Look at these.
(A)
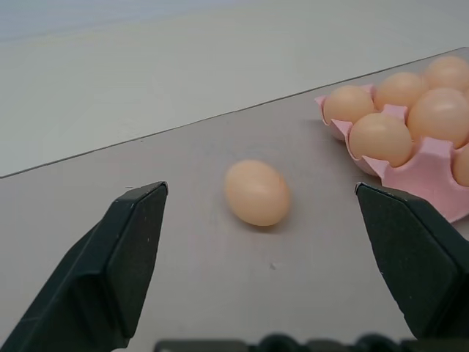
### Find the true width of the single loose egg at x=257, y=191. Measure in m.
0.04 m

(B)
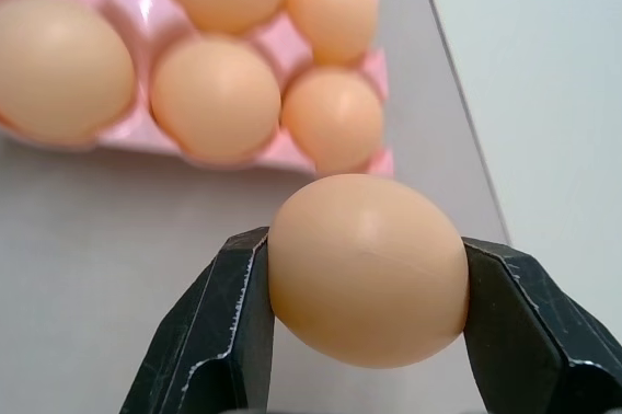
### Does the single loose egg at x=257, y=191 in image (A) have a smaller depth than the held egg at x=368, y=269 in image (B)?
no

